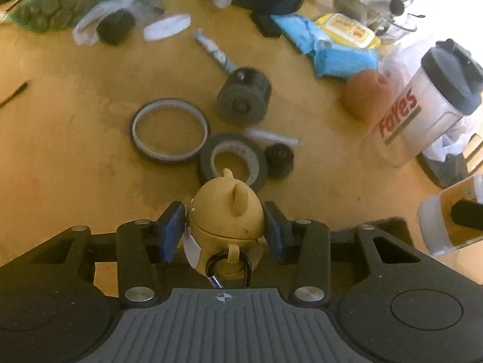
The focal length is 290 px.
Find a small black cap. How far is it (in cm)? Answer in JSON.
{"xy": [279, 158], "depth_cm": 30.8}
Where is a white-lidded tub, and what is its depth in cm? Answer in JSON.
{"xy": [435, 222], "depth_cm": 16.8}
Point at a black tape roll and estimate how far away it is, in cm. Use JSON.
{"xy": [234, 159], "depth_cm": 31.8}
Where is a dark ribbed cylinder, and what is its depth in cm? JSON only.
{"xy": [244, 95], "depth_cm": 31.2}
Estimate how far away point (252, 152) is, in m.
0.30
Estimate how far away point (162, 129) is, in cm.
32.2
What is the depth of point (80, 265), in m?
0.07
